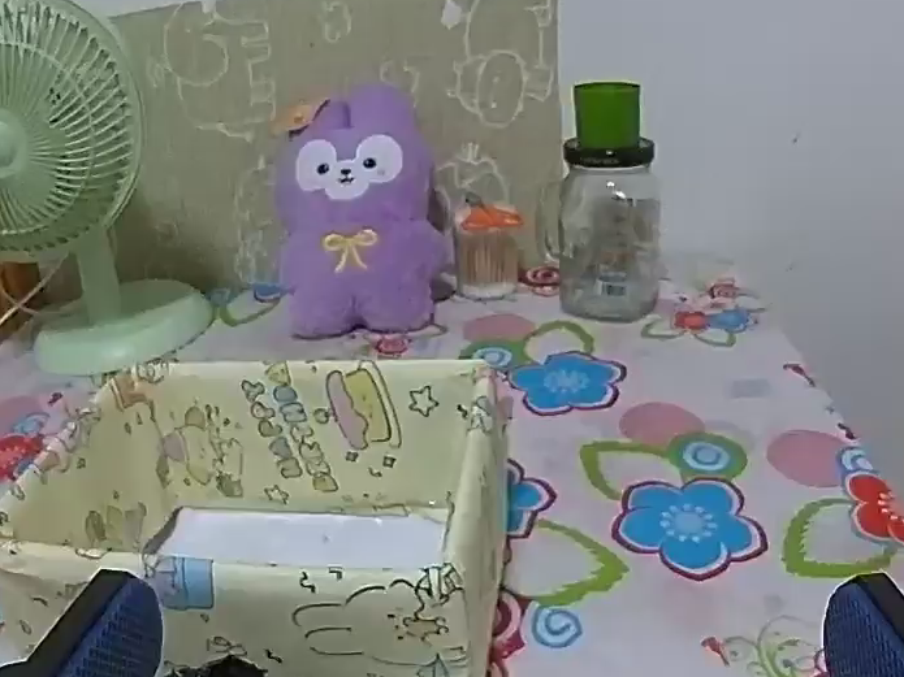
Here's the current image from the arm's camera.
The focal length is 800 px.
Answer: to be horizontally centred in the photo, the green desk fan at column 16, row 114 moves right.
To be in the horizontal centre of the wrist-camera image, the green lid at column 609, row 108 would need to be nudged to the left.
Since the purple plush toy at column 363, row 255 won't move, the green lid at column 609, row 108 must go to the left in the image to meet it.
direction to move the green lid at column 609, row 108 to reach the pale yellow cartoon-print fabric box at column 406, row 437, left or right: left
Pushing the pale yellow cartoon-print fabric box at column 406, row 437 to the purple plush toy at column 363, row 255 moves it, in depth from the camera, farther
